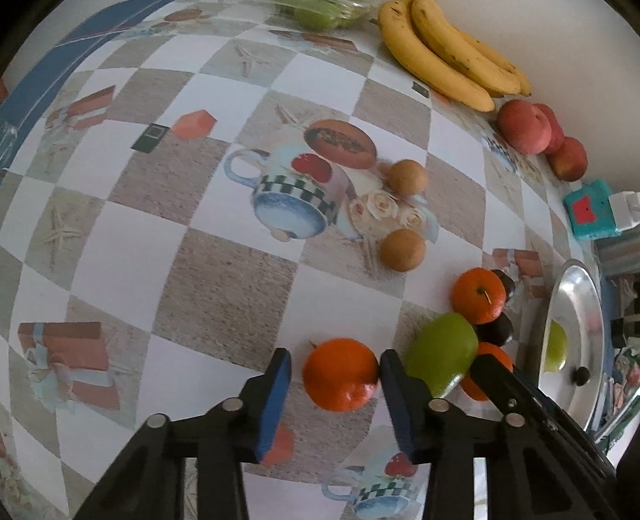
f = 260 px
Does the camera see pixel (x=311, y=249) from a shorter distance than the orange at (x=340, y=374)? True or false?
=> False
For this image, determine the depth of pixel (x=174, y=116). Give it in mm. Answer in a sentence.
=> From the lens, pixel (x=174, y=116) is about 144 millimeters away.
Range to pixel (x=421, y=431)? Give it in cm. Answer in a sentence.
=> Pixel (x=421, y=431) lies at roughly 6.2 centimeters from the camera.
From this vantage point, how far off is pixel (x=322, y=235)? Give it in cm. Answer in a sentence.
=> From where the picture was taken, pixel (x=322, y=235) is about 14.9 centimeters away.
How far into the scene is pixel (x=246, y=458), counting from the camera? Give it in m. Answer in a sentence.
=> The distance from the camera to pixel (x=246, y=458) is 0.059 meters.
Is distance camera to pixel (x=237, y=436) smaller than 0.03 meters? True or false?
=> False
